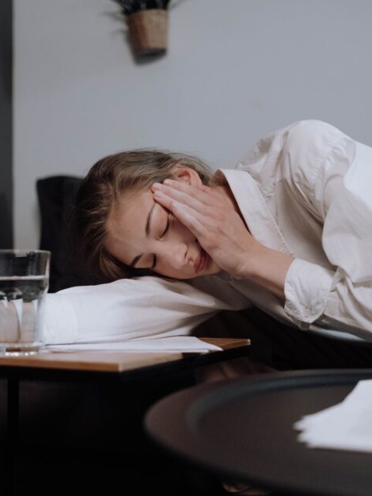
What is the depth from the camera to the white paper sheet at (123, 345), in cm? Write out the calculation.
Opposite edges: (45, 345), (217, 345)
Physical size across the line of sight: about 24.5 cm
Apparent size = 217 - 45 = 172 px
Focal length: about 650 px
Depth = focal length * physical size / apparent size = 650 * 24.5 / 172 = 92.6 cm
